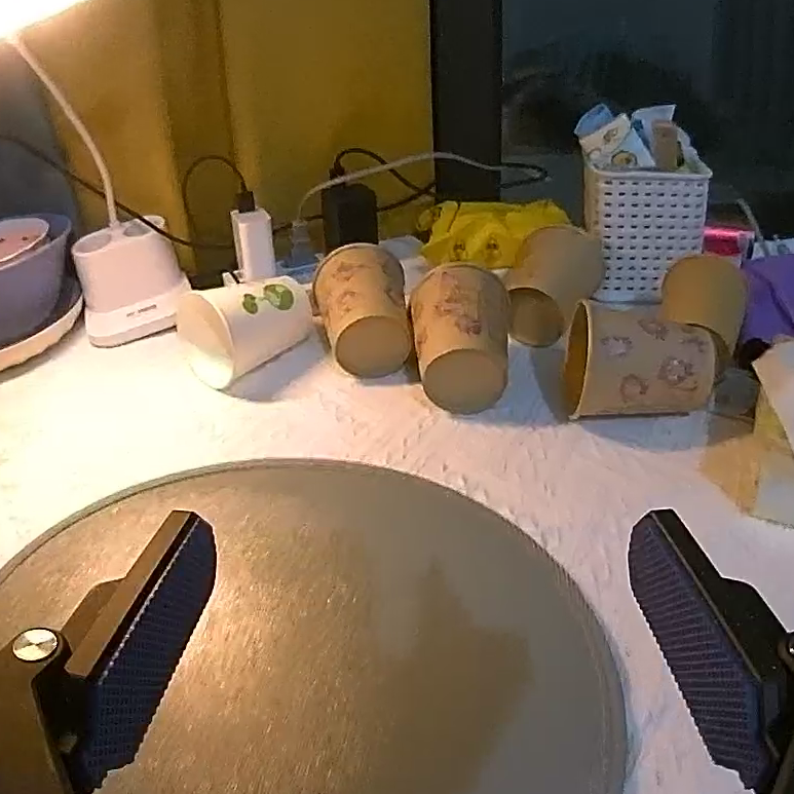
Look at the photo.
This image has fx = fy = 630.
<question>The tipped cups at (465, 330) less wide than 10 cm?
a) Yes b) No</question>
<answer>a</answer>
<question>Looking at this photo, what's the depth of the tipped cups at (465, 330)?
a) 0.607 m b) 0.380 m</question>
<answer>b</answer>
